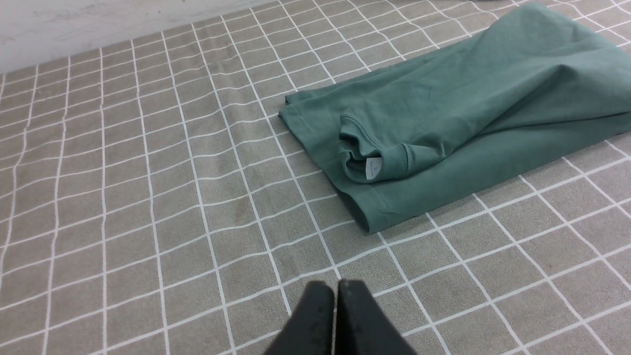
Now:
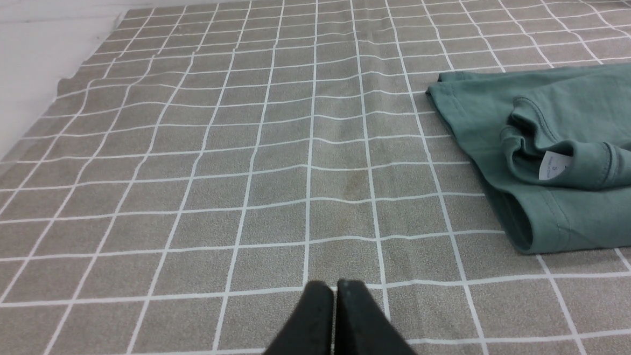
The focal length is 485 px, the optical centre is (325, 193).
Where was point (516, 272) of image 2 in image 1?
[366, 249]
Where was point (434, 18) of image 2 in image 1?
[270, 37]
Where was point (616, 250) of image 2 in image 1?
[426, 213]
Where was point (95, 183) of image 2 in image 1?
[19, 269]
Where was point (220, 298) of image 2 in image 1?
[162, 333]
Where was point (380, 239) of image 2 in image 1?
[271, 250]
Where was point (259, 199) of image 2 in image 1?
[168, 243]
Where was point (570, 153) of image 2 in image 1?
[381, 157]
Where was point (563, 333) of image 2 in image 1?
[400, 283]
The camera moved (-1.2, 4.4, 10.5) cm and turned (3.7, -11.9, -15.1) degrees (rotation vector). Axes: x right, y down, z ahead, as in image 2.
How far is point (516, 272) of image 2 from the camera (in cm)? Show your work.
In image 1: (366, 249)
Lens distortion: small
With the camera's turn undone = (366, 249) rotated by (-3.7, 11.9, 15.1) degrees = (449, 306)
Shift in x = 449 - 516 = -67 px
Pixels from centre = 449 - 325 = 124 px
Depth = (focal length · move right - pixels from centre · move ahead) / shift = (485 · (-1.2) - 124 · 10.5) / (-67) = (-582 - 1302) / (-67) = -1884 / (-67) = 28.1 cm
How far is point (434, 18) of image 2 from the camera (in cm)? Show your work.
In image 1: (270, 37)
Lens distortion: small
With the camera's turn undone = (270, 37) rotated by (-3.7, 11.9, 15.1) degrees = (408, 74)
Shift in y = 74 - 18 = 56 px
Pixels from centre = 74 - 193 = -119 px
Depth = (focal length · move down - pixels from centre · move ahead) / shift = (485 · 4.4 - (-119) · 10.5) / 56 = (2134 - (-1249.5)) / 56 = 3383.5 / 56 = 60.4 cm
